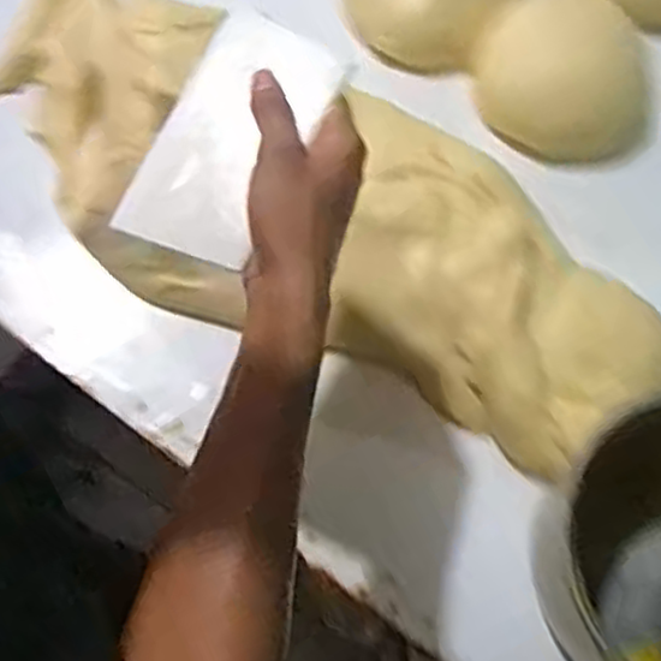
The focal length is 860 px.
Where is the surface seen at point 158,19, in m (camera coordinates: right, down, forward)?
(-0.164, -0.296, 0.793)

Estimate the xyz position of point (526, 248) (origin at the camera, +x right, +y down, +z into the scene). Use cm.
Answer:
(16.8, -7.1, 74.8)

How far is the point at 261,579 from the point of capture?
1.417 feet

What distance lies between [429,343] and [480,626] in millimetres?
494

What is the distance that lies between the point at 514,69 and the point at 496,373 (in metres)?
0.325

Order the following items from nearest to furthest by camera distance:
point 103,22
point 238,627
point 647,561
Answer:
1. point 238,627
2. point 647,561
3. point 103,22

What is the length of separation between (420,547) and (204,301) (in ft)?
0.911

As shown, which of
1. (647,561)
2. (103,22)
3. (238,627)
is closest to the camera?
(238,627)

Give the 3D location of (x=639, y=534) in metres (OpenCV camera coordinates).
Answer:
(0.248, 0.163, 0.719)

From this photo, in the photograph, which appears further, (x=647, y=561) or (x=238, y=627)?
(x=647, y=561)

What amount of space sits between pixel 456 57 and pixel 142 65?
320 mm

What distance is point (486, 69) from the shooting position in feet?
2.833

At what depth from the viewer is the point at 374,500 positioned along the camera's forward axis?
0.751 metres

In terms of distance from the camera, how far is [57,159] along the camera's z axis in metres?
0.811

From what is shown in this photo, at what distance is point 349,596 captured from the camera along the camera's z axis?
72.2 cm

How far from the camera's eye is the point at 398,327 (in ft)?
2.391

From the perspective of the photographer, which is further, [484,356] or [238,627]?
[484,356]

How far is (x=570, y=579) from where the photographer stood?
62.1 centimetres

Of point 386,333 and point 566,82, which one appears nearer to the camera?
point 386,333

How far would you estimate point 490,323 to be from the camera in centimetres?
71.5

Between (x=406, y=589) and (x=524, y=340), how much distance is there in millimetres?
227

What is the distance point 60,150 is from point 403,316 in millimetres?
373

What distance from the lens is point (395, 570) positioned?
72.9 cm
